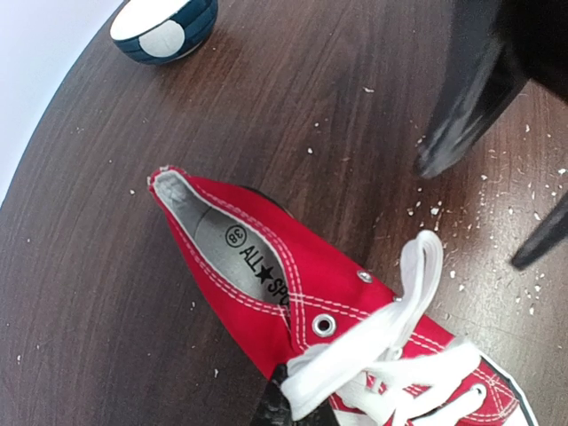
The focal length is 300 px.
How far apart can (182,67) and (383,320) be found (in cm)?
29.2

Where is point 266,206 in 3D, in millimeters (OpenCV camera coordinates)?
(-13, -8, 148)

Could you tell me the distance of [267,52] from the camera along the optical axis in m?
0.24

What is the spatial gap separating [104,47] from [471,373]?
1.729 ft

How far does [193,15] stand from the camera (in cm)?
20.8

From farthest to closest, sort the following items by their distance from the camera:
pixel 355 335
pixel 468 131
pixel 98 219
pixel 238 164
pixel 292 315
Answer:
pixel 98 219
pixel 238 164
pixel 292 315
pixel 468 131
pixel 355 335

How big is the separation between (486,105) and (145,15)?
28.3 centimetres

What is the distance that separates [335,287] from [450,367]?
0.204ft

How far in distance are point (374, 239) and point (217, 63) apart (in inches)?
8.30

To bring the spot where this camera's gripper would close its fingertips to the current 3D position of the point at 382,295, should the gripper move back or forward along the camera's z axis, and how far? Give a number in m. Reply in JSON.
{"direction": "forward", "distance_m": 0.030}

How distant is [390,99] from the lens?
197 mm

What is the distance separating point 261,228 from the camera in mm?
127

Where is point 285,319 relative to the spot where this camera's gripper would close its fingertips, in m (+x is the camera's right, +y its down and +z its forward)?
(-0.004, -0.011, 0.031)

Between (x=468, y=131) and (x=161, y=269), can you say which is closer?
(x=468, y=131)

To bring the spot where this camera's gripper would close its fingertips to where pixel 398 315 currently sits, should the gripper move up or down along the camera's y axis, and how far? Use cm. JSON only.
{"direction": "up", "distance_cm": 2.9}

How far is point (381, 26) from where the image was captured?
0.22 metres

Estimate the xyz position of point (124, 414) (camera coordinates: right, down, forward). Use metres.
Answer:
(-0.131, 0.151, 0.175)

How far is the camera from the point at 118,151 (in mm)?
247

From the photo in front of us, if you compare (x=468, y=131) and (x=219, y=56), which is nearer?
(x=468, y=131)

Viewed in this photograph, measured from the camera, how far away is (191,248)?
0.13 metres

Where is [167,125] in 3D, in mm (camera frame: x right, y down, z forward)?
(-110, -85, 238)

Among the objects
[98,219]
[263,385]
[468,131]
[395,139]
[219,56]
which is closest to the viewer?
[468,131]

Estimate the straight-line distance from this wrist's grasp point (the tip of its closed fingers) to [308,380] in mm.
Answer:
32

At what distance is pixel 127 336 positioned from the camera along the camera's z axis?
0.631ft

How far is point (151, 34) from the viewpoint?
0.659 feet

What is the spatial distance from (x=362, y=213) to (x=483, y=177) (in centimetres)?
8.6

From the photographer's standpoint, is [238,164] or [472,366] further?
[238,164]
